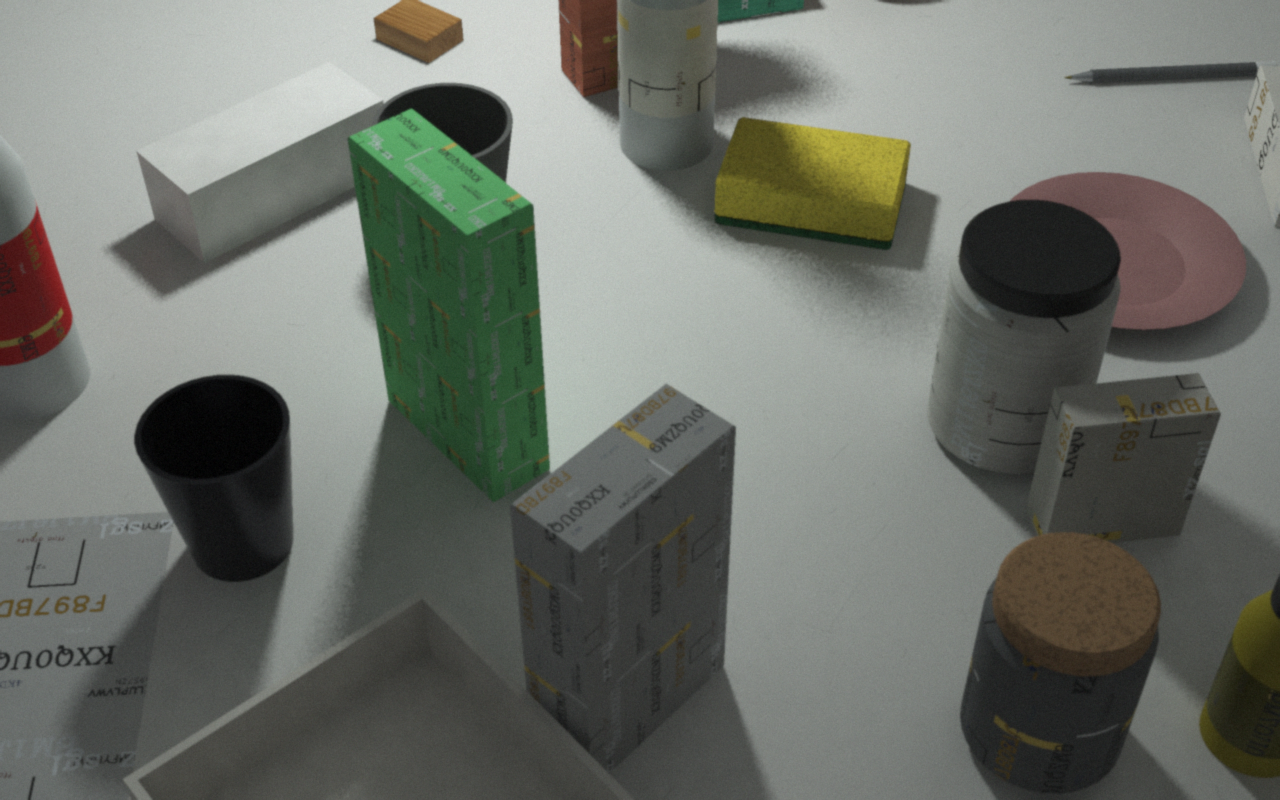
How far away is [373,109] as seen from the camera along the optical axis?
1.01 meters

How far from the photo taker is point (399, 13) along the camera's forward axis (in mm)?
1145

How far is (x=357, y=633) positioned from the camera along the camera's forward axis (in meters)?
0.74

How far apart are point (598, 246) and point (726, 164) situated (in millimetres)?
91

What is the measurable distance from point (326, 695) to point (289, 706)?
0.78 inches

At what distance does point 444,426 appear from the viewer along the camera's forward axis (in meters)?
0.85

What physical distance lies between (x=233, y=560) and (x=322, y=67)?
373mm

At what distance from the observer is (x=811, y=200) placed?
978mm

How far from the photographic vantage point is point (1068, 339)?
79.0 centimetres

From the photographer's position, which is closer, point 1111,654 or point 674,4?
point 1111,654

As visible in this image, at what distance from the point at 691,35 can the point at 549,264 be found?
0.520 ft

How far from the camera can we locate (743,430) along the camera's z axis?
0.89 metres

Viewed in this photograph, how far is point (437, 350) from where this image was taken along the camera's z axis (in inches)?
32.03

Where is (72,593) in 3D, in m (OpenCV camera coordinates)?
(-0.275, 0.094, 0.809)

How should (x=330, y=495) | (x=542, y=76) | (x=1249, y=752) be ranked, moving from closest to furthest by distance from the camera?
(x=1249, y=752) < (x=330, y=495) < (x=542, y=76)

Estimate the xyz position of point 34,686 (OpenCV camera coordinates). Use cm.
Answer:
(-27.9, 13.2, 77.0)

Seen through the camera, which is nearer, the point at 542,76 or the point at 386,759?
the point at 386,759
